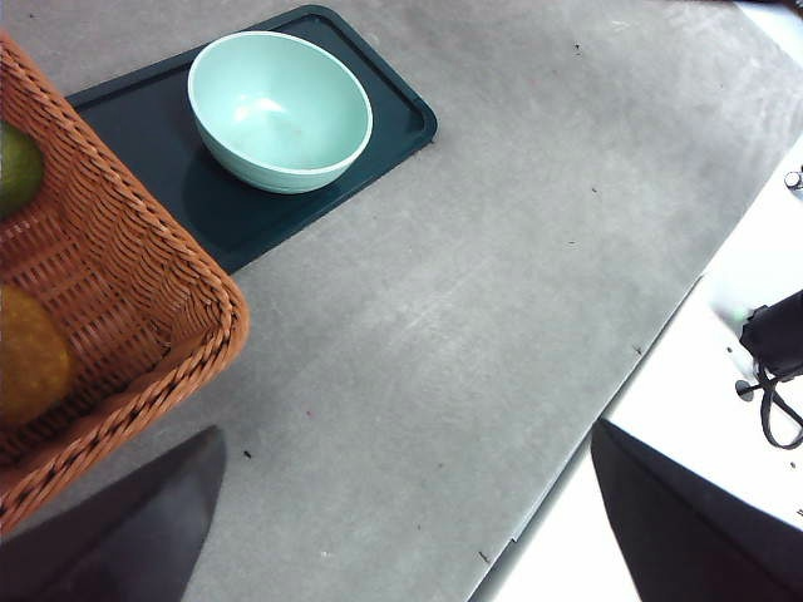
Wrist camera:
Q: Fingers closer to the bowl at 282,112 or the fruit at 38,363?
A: fruit
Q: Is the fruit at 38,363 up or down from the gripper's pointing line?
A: down
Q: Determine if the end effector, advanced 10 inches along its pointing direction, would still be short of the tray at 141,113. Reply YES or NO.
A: YES
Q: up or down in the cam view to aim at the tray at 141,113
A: up
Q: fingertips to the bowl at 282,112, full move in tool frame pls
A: left by 3.9 inches; up by 2.1 inches; forward by 14.2 inches
